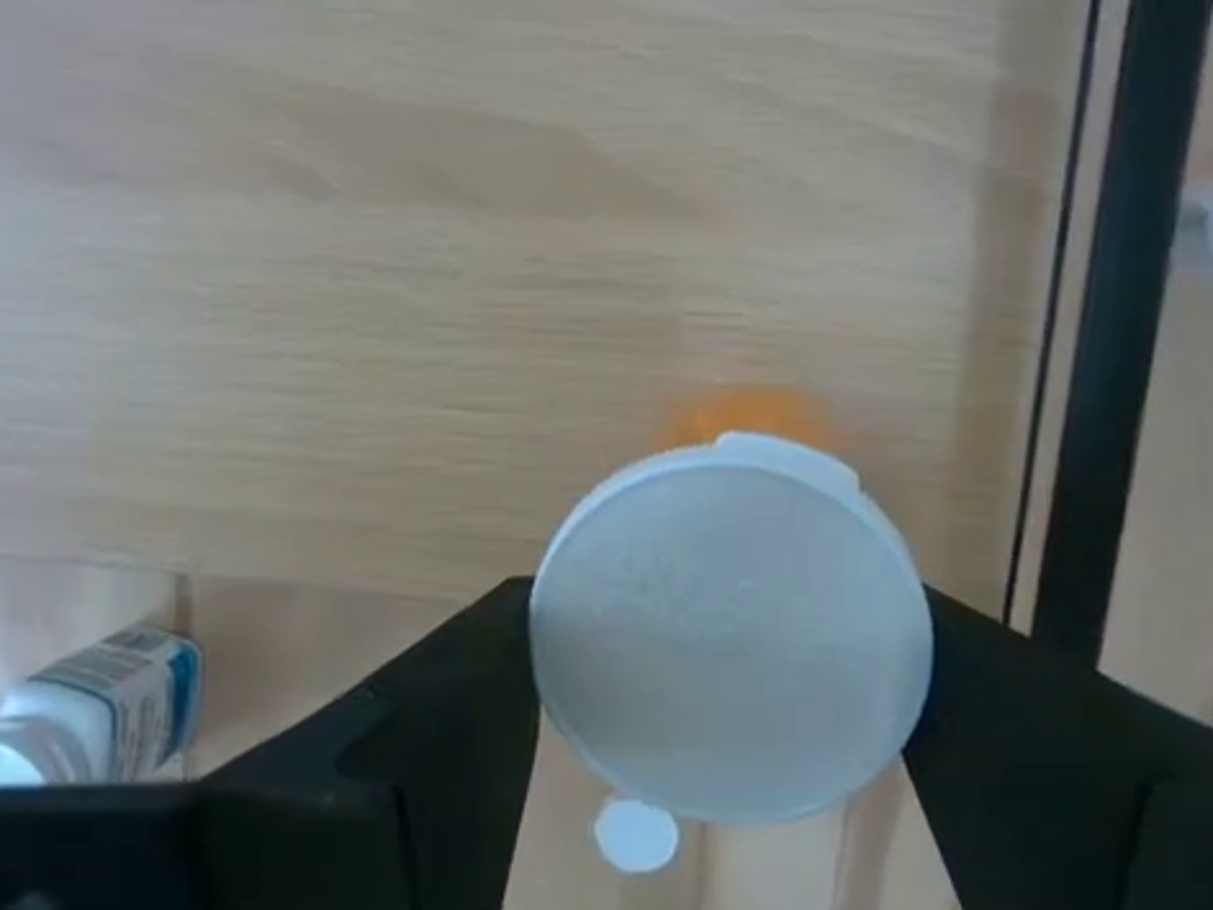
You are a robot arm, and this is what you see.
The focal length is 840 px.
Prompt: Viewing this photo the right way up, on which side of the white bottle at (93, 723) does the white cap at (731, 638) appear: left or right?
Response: right

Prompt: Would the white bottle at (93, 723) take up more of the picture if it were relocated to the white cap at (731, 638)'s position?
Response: yes

